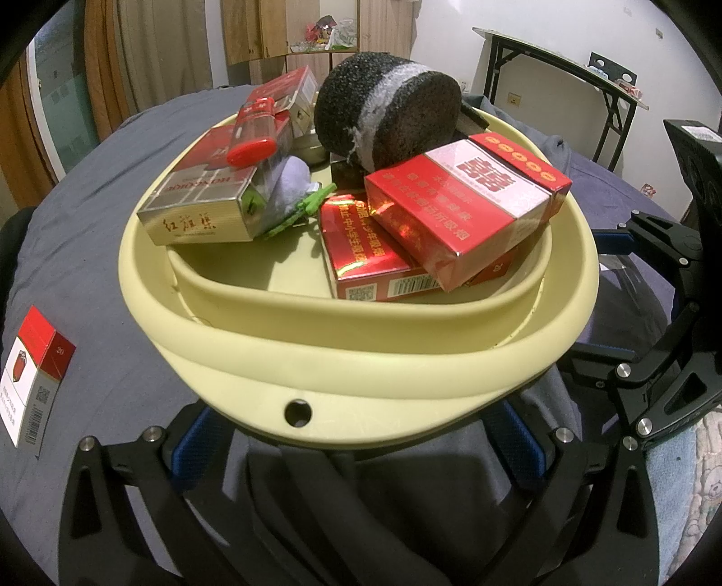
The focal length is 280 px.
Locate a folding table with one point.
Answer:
[564,63]

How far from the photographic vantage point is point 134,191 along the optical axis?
0.572 feet

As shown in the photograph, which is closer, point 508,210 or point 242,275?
point 508,210

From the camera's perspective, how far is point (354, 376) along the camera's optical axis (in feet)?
0.208

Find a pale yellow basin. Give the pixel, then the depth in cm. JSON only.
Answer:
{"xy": [361, 361], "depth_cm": 6.4}

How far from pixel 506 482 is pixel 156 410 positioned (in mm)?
146

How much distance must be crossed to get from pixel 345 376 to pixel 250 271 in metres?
0.090

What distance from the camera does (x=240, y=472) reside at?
79mm

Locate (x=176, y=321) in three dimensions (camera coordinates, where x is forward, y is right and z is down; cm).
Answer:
(7.3, -5.7, 0.8)

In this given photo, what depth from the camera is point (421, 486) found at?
79 mm

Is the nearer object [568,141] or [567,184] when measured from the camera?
[567,184]

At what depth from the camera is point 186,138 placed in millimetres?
229

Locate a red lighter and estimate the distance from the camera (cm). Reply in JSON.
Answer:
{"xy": [255, 131], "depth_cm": 10.2}

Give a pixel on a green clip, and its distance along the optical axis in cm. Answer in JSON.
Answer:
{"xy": [303, 210], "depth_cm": 13.7}

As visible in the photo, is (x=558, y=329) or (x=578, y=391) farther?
(x=578, y=391)

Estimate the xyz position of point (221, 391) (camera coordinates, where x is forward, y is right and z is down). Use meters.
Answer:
(0.066, -0.037, 0.026)

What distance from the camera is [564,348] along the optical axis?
69 millimetres

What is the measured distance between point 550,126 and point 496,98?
0.417 meters

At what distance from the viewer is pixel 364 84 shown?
84mm

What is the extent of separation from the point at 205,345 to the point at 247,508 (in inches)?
2.41

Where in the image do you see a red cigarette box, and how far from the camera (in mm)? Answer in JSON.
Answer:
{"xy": [465, 212], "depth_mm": 85}

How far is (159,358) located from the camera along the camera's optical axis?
104 mm
